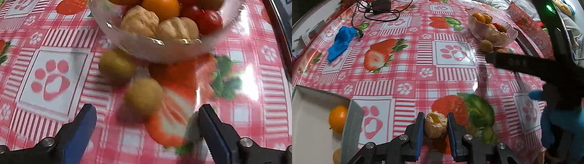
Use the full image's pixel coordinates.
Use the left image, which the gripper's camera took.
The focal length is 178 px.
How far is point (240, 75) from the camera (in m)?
0.133
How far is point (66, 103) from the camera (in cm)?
13.5
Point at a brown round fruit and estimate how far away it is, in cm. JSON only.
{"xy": [143, 96], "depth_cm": 11.1}
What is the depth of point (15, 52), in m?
0.173
